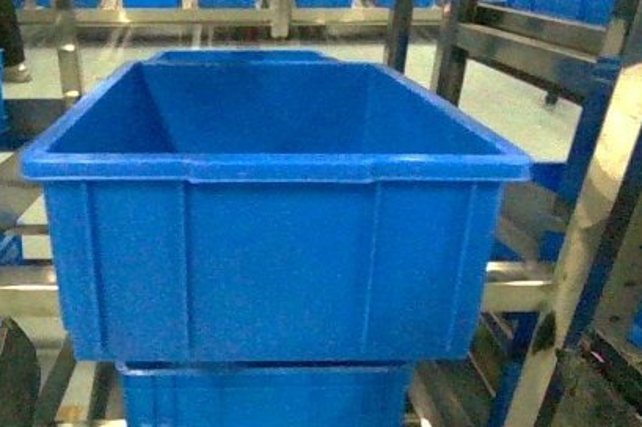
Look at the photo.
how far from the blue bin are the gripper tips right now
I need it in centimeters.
approx. 36.2 centimetres

